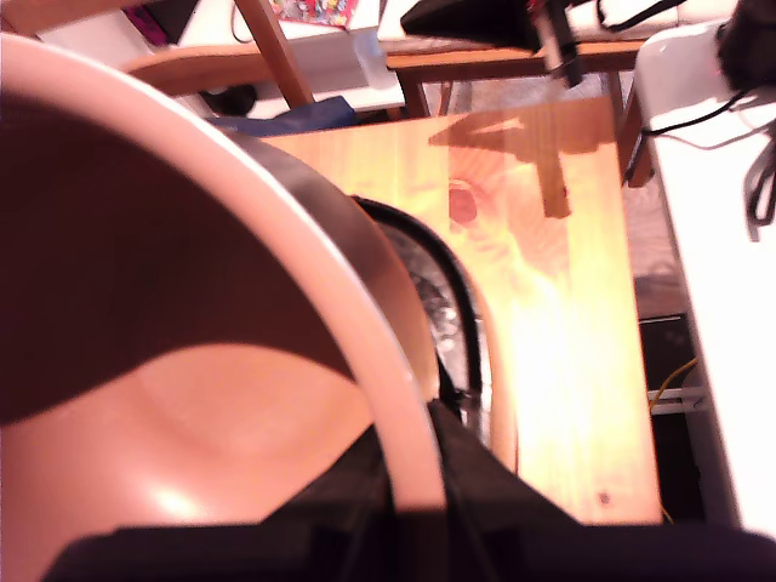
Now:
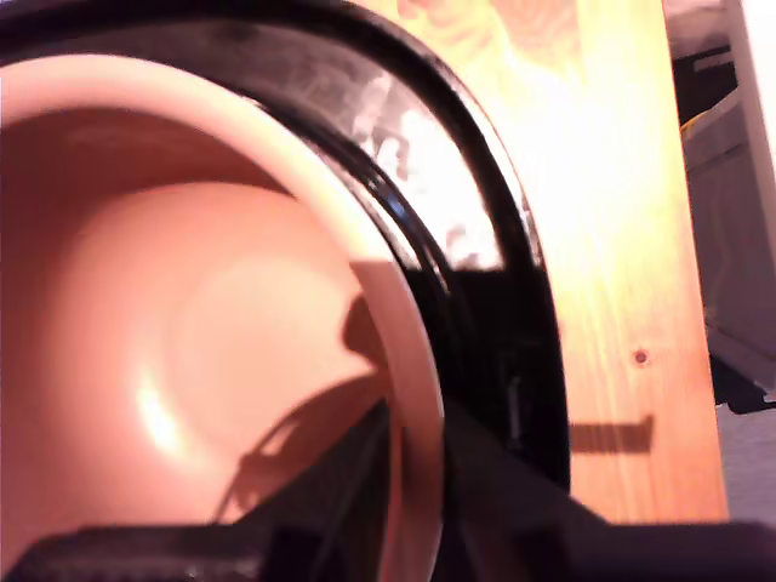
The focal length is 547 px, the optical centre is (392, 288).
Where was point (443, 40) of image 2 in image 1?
[476, 248]
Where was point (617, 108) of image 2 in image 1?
[593, 307]
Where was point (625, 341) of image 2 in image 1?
[592, 485]
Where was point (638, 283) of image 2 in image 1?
[604, 437]
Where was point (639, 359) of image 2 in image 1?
[603, 500]
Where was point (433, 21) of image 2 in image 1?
[471, 236]
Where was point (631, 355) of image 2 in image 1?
[596, 496]
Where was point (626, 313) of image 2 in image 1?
[594, 460]
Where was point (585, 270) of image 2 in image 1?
[563, 421]
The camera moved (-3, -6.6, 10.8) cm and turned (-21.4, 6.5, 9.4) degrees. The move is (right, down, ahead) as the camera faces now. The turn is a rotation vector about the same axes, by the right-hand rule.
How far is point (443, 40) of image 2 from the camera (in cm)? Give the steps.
Same point in image 1: (476, 248)
Lens distortion: small
Corrected for the turn = (476, 248) rotated by (21.4, -6.5, -9.4) degrees = (392, 19)
Disparity in x = 392 - 443 = -51 px
Pixels from centre = 392 - 392 = 0 px
Depth = (focal length · move right - pixels from centre · move ahead) / disparity = (547 · (-3) - 0 · 10.8) / (-51) = (-1641 - 0) / (-51) = -1641 / (-51) = 32.2 cm
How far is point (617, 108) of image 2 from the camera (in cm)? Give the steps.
Same point in image 1: (593, 307)
Lens distortion: small
Corrected for the turn = (593, 307) rotated by (21.4, -6.5, -9.4) degrees = (519, 69)
Disparity in x = 519 - 617 = -98 px
Pixels from centre = 519 - 392 = 127 px
Depth = (focal length · move right - pixels from centre · move ahead) / disparity = (547 · (-3) - 127 · 10.8) / (-98) = (-1641 - 1371.6) / (-98) = -3012.6 / (-98) = 30.7 cm
